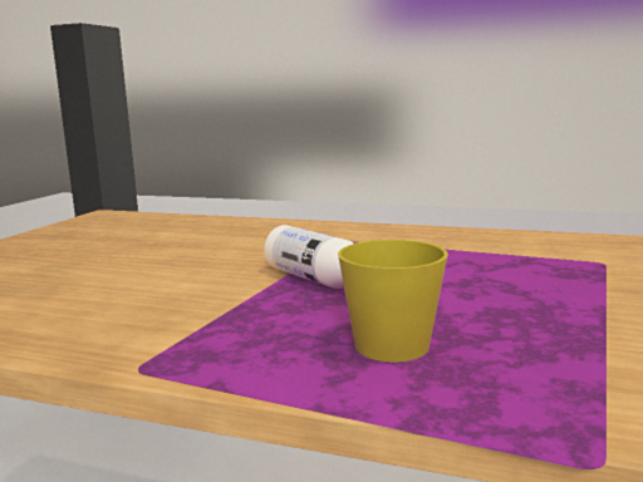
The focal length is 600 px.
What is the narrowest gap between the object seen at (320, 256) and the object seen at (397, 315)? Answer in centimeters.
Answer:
7.3
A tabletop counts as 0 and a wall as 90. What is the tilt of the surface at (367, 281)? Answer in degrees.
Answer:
81
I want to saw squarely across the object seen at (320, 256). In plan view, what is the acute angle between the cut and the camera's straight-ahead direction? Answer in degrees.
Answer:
49
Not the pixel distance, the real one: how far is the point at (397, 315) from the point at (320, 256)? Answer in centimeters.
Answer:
19.3
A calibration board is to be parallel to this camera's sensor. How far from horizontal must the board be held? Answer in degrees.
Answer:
76
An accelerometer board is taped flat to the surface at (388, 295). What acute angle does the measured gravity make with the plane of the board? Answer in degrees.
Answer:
9
